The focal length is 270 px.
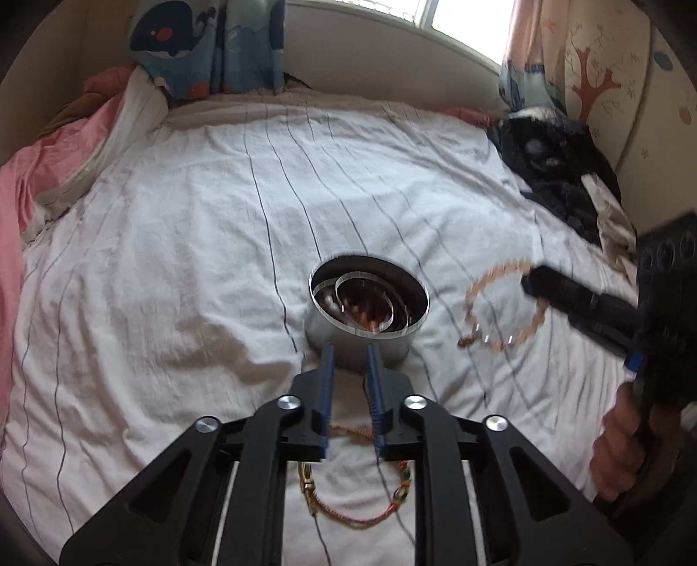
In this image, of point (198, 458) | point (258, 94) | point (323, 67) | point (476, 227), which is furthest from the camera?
point (323, 67)

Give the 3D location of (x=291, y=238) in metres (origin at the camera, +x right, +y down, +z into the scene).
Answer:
(-0.062, -0.052, 0.299)

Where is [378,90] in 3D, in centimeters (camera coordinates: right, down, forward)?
(13.0, -77.5, 86.9)

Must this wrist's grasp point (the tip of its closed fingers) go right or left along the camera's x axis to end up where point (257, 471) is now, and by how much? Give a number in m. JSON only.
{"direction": "left", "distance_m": 0.019}

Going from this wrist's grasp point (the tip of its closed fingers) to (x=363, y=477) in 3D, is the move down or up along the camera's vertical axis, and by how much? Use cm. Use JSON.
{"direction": "down", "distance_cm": 9.5}

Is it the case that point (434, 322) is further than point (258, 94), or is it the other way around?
point (258, 94)

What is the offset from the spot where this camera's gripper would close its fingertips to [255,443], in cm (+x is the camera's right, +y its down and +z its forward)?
(-2.2, 0.5, -7.5)

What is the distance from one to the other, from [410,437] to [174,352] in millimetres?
176

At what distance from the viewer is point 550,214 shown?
0.519 metres

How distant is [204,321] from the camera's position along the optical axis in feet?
0.586

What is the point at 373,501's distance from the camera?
0.438 ft

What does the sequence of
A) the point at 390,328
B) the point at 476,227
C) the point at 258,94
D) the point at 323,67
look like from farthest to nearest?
the point at 323,67
the point at 258,94
the point at 476,227
the point at 390,328

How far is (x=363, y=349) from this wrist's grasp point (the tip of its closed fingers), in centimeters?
5.9

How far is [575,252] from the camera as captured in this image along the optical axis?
432 millimetres

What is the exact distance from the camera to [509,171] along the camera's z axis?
67.8 centimetres

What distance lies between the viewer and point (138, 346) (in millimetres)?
159

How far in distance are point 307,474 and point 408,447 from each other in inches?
4.52

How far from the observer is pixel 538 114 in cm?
69.3

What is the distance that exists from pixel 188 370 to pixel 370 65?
112.3 cm

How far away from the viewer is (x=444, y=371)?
0.208 meters

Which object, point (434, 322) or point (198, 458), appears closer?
point (198, 458)

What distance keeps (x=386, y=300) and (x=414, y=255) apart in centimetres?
10.0

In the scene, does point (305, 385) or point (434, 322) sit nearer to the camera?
point (305, 385)

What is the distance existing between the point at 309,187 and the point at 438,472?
0.413m

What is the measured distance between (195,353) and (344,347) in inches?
4.34

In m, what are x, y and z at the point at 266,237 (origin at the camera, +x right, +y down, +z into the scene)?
(-0.087, -0.051, 0.283)

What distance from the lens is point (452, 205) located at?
424mm
